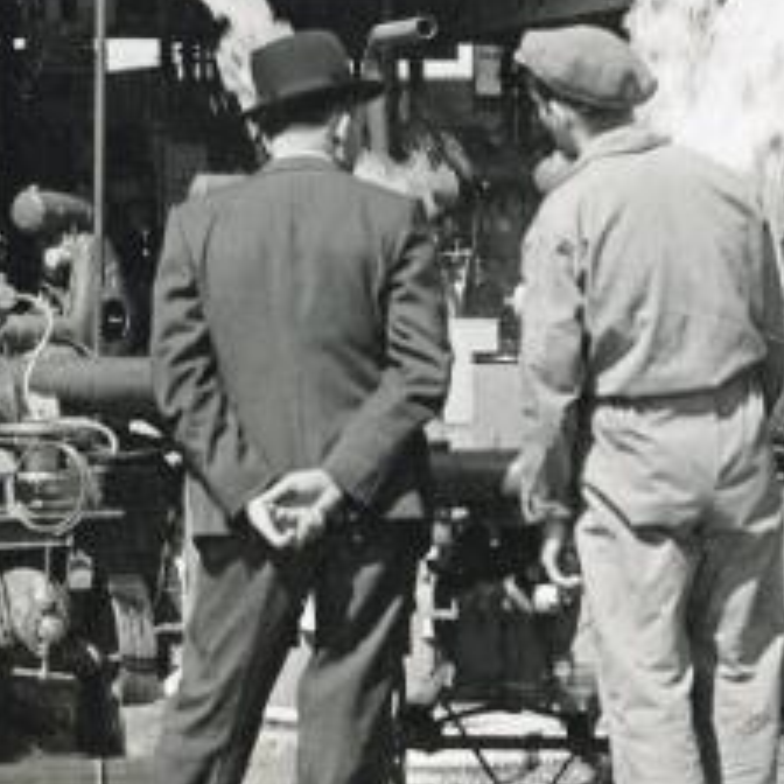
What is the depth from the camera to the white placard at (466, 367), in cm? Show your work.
Edge pixels: (475, 317), (468, 425)
True size across the line of sight ≈ 35.8 cm
Size in pixels = sqrt((475 - 468)^2 + (425 - 317)^2) = 108 px
Focal length ≈ 2920 px
Depth = focal length * true size / size in pixels = 2920 * 35.8 / 108 = 967.9 cm
